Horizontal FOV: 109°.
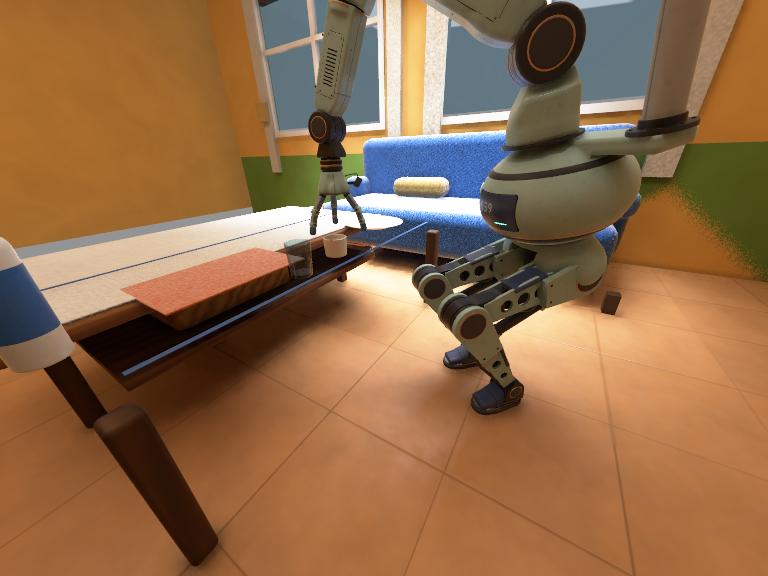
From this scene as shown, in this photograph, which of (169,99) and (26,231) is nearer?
(26,231)

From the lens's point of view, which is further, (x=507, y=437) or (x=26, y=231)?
(x=26, y=231)

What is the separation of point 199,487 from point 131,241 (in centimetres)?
93.6

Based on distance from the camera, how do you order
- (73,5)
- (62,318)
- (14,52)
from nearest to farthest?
(62,318), (14,52), (73,5)

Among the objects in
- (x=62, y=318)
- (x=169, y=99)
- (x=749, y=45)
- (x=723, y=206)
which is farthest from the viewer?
(x=169, y=99)

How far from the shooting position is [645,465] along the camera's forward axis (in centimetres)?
67.2

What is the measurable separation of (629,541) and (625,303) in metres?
1.191

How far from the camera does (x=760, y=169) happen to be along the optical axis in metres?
1.422

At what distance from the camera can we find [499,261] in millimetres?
806

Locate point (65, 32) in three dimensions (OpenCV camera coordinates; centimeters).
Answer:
(-292.5, -234.6, 251.6)

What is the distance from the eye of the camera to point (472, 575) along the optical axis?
0.504m

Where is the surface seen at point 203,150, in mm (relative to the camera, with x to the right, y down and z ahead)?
(-2414, -1839, 3664)

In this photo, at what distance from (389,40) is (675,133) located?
2.308 m

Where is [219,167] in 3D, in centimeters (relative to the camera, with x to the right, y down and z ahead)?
(-232.8, -170.5, 387.8)

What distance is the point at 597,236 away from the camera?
122.1cm

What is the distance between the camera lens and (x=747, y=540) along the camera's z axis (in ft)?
1.771

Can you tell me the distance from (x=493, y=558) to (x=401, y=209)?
1558mm

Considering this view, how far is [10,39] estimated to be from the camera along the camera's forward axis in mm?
2287

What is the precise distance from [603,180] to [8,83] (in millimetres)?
4306

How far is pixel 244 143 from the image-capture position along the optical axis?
3.308 meters

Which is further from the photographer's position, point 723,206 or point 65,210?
point 65,210

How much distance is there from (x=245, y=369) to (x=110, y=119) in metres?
3.647

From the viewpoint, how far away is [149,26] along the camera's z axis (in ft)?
9.771
